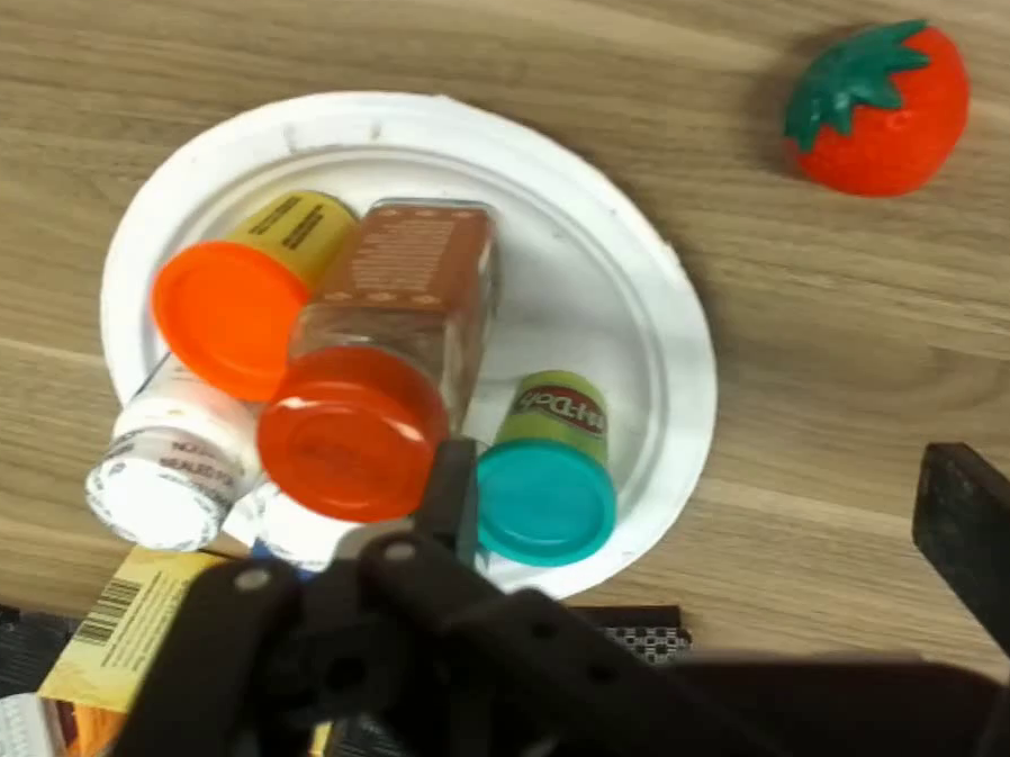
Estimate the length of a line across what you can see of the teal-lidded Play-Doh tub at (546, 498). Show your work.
Real size ≈ 6.7 cm
Edges: (548, 371), (548, 567)
Apparent size = 567 - 371 = 196 px
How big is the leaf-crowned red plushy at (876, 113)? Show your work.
Real size ≈ 4.3 cm
Edges: (866, 28), (886, 196)
Apparent size = √((886 - 866)² + (196 - 28)²) = 169 px
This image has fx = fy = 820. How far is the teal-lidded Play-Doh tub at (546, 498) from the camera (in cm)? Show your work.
Depth = focal length × real size / apparent size = 820 × 6.7 / 196 = 28.0 cm
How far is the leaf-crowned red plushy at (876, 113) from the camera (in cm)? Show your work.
Depth = focal length × real size / apparent size = 820 × 4.3 / 169 = 20.9 cm
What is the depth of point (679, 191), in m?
0.26
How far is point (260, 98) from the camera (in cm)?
25.7
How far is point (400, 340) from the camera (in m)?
0.20
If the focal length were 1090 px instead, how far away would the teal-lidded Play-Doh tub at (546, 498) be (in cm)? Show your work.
Depth = focal length × real size / apparent size = 1090 × 6.7 / 196 = 37.3 cm
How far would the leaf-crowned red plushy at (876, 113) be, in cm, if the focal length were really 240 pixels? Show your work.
Depth = focal length × real size / apparent size = 240 × 4.3 / 169 = 6.1 cm
